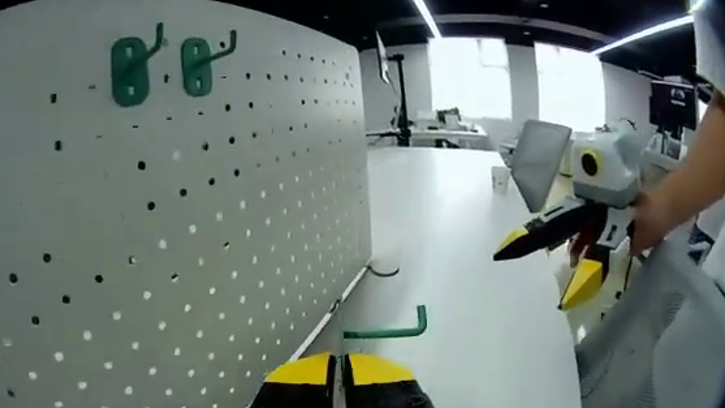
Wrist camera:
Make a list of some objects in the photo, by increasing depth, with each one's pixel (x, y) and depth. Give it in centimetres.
- white cup: [500, 175]; 80.0 cm
- gray mesh chair: [535, 160]; 90.6 cm
- black monitor: [383, 64]; 178.1 cm

